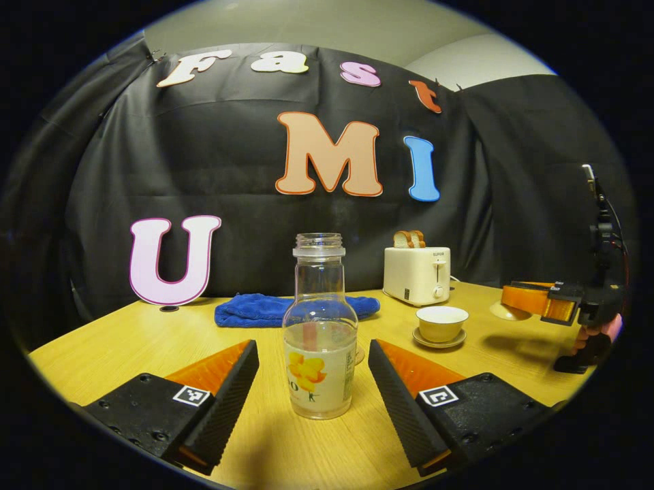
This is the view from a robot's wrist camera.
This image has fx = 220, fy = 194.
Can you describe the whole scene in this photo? A clear bottle stands on a light wooden table between two black and orange gripper fingers, with a blue cloth, a white toaster holding bread, and a white cup on a saucer behind it. Large colourful letters are displayed against a black fabric backdrop. Another black and orange gripper device is at the right.
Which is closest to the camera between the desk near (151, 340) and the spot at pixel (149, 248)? desk near (151, 340)
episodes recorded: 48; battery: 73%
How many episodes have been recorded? 48 episodes
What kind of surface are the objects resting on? A light wooden tabletop
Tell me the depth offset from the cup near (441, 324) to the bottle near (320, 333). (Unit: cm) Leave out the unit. -10.9
